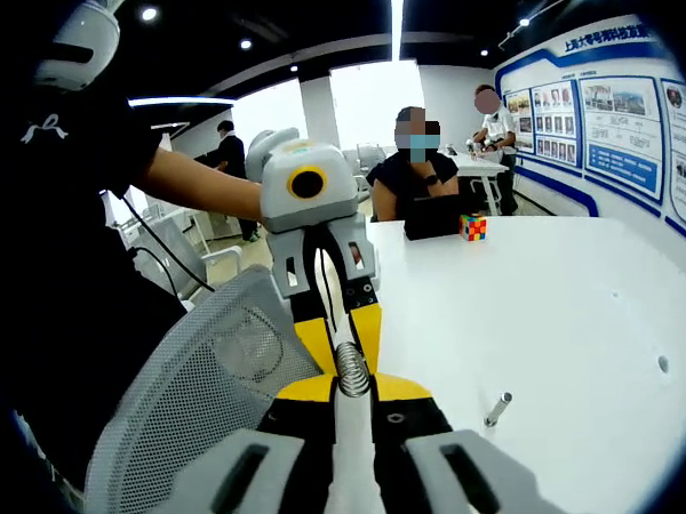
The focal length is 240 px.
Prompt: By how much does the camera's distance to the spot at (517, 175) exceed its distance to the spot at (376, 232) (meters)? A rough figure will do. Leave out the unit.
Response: 2.5

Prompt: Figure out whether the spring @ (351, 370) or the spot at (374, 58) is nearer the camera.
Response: spring @ (351, 370)

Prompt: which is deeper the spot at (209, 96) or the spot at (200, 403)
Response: spot at (209, 96)

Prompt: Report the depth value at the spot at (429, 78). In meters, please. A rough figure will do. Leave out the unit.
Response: 3.4

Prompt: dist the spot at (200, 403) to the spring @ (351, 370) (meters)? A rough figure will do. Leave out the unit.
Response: 0.2

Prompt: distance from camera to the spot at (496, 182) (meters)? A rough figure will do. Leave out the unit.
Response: 2.0

